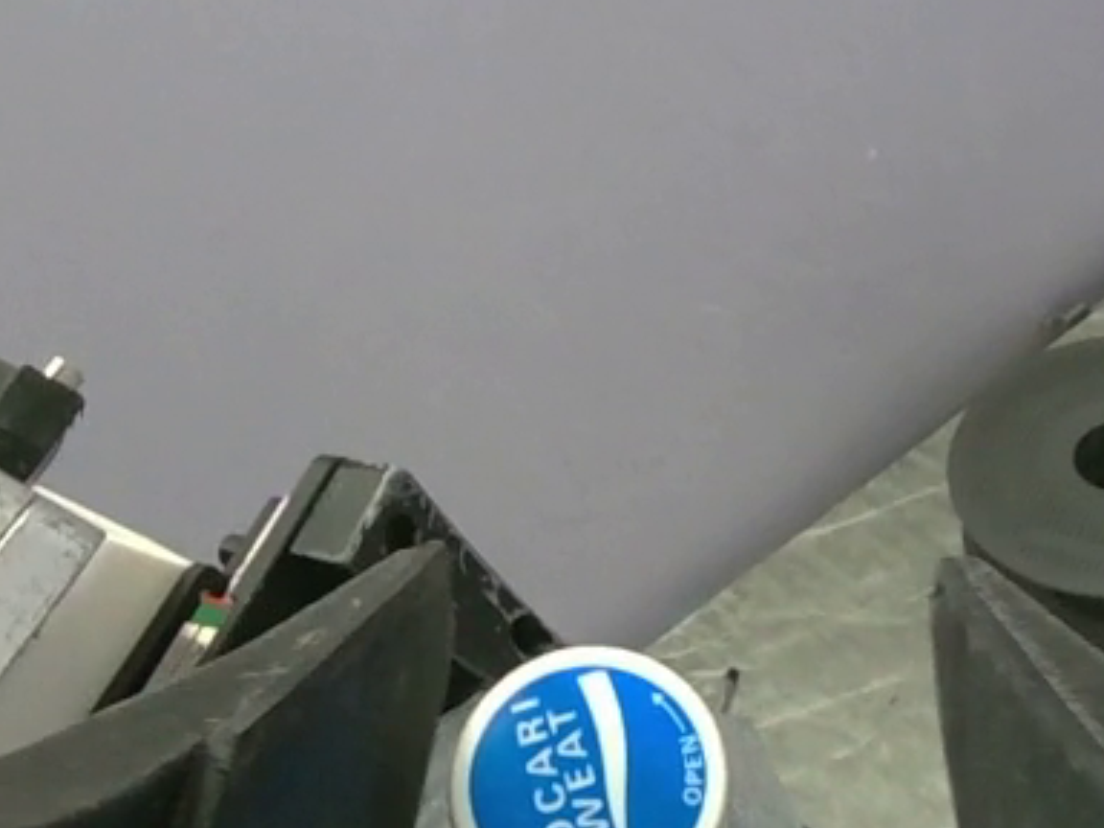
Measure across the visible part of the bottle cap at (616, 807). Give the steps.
Real span ≈ 2.8 cm
Endpoints: (449, 807), (725, 807)
Apparent span = 725 - 449 = 276 px
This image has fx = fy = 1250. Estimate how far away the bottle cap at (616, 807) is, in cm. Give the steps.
Distance from the camera = focal length · real span / apparent span = 1250 · 2.8 / 276 = 12.7 cm
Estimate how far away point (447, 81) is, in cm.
58.4
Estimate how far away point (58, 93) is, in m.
0.498
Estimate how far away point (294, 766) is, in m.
0.100
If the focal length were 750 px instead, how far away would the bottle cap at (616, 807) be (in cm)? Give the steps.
Distance from the camera = focal length · real span / apparent span = 750 · 2.8 / 276 = 7.6 cm
